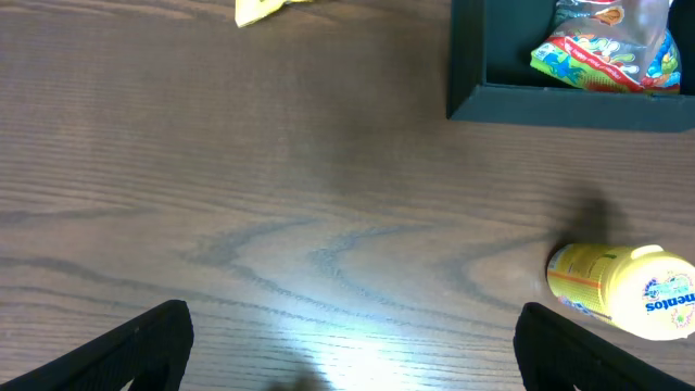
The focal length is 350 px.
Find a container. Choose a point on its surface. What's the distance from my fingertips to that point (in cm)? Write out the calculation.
Where the fingertips would meet: at (346, 320), depth ≈ 9.5 cm
Container: at (626, 286), depth ≈ 21.3 cm
Forward = object depth - fingertip depth = 21.3 - 9.5 = 11.8 cm
Right of the fingertips ≈ 16.9 cm
Down from the fingertips ≈ 2.1 cm
Total distance = sqrt(forward^2 + right^2 + down^2) = sqrt(11.8^2 + 16.9^2 + 2.1^2) = 20.7 cm
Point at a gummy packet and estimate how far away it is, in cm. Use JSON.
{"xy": [609, 50], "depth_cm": 26.8}
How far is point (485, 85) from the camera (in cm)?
23.5
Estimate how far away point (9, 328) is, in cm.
30.7
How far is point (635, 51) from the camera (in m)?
0.263
